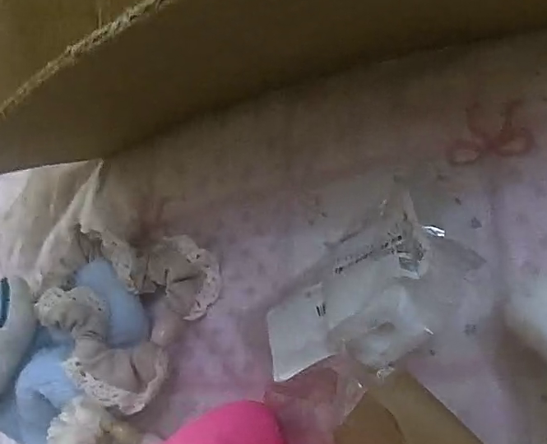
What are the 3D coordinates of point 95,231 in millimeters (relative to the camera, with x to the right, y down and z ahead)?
(-74, 0, 201)

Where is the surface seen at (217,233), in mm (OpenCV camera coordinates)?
(-19, 3, 176)

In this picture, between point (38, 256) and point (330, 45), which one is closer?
point (330, 45)

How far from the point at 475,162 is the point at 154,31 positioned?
8.7 cm

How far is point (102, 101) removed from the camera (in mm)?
138

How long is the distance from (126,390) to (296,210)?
84 mm

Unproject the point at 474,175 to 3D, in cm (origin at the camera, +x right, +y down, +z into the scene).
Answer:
(5.2, -1.4, 12.7)

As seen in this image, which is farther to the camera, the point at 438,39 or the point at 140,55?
the point at 438,39

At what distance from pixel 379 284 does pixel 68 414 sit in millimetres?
120

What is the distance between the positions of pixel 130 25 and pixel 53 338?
12.9cm

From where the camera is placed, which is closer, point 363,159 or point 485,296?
point 485,296

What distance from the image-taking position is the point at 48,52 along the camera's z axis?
8.61 inches

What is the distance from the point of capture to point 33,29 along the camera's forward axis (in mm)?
211

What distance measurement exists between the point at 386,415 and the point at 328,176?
0.074 meters

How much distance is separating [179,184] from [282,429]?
100 millimetres

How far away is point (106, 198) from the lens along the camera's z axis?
222 millimetres

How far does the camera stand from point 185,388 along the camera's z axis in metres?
0.169

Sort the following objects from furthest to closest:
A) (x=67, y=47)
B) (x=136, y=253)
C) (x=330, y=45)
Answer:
(x=67, y=47)
(x=136, y=253)
(x=330, y=45)

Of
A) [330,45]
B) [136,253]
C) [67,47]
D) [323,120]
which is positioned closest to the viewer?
[330,45]

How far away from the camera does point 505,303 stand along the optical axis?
0.112m

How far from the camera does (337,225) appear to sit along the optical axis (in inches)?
5.86

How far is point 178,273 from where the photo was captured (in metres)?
0.175

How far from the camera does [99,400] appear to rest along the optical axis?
0.163 metres
